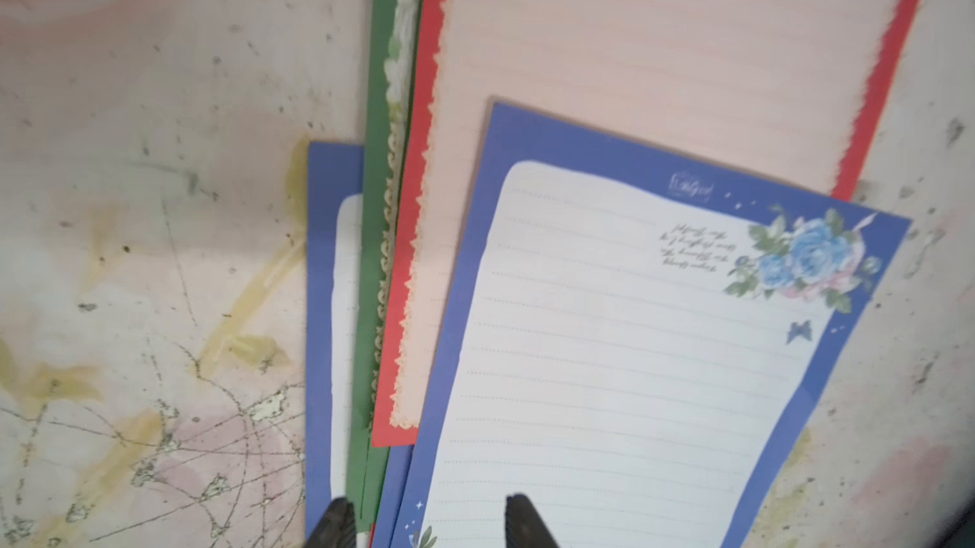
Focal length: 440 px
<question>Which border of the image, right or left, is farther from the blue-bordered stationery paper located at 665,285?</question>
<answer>Left.</answer>
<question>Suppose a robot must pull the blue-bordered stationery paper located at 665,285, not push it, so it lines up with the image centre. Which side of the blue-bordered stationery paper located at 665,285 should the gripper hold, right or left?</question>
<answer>Left.</answer>
